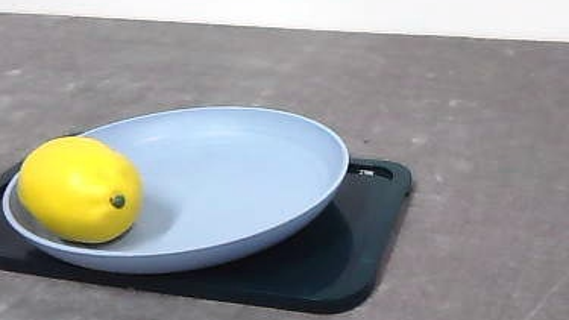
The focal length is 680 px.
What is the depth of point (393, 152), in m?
0.506
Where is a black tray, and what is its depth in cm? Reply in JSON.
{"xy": [323, 272], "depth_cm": 36.5}
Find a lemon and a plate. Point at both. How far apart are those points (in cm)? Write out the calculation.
Lemon: at (81, 188), depth: about 35.3 cm
Plate: at (238, 178), depth: about 45.1 cm
Difference in the image plane: about 6.5 cm
Depth difference = 45.1 - 35.3 = 9.8 cm
Straight-line distance = sqrt(difference in the image plane^2 + depth difference^2) = sqrt(6.5^2 + 9.8^2) = 11.8 cm
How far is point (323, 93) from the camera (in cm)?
61.3
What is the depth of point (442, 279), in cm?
37.0
